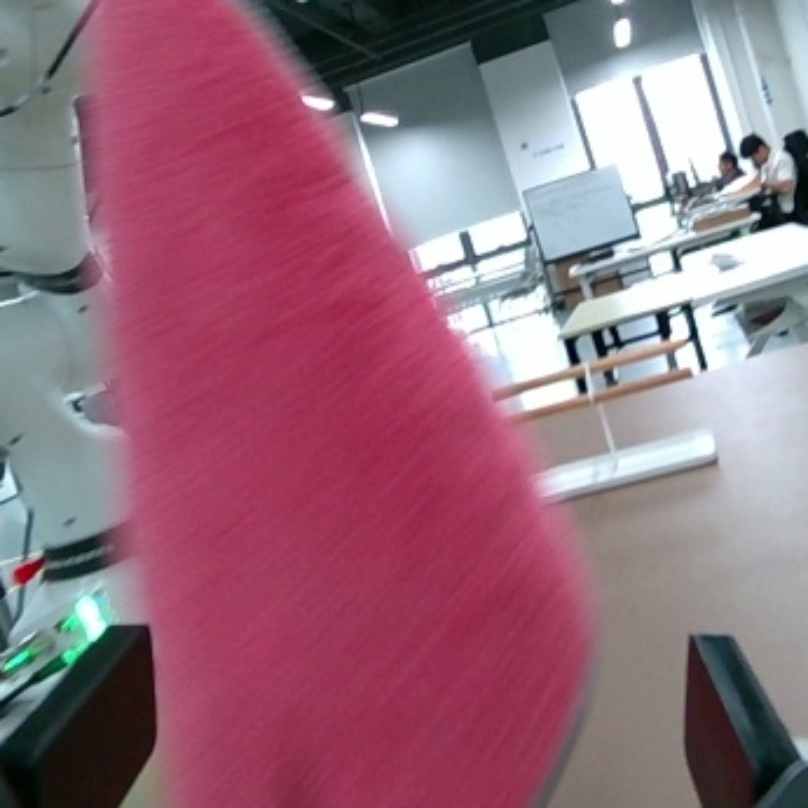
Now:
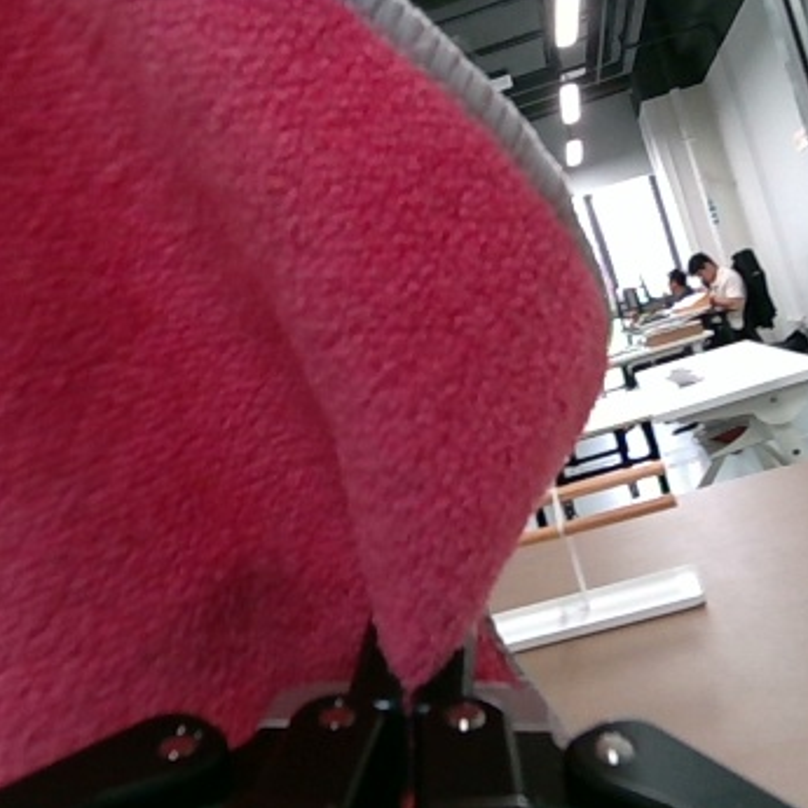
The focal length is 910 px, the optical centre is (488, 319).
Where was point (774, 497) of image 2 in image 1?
[789, 370]
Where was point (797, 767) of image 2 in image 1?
[772, 577]
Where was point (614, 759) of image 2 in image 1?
on the gripper
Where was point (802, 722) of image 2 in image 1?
[782, 546]
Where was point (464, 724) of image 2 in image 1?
on the gripper
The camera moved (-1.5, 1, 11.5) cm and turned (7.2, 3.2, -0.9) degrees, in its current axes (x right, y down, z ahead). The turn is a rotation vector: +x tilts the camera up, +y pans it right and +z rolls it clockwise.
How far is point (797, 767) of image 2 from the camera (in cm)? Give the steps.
In image 1: (772, 577)
Lens distortion: small
With the camera's turn undone = (772, 577) rotated by (-7.2, -3.2, 0.9) degrees = (723, 705)
Parallax in x = 723 - 797 = -74 px
Pixels from centre = 723 - 488 = 235 px
Depth = (focal length * move right - pixels from centre * move ahead) / parallax = (910 * (-1.5) - 235 * 11.5) / (-74) = (-1365 - 2702.5) / (-74) = -4067.5 / (-74) = 55.0 cm
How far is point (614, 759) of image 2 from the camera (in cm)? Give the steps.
In image 1: it moves with the camera, so can't triangulate
Estimated depth ~ 10.7 cm
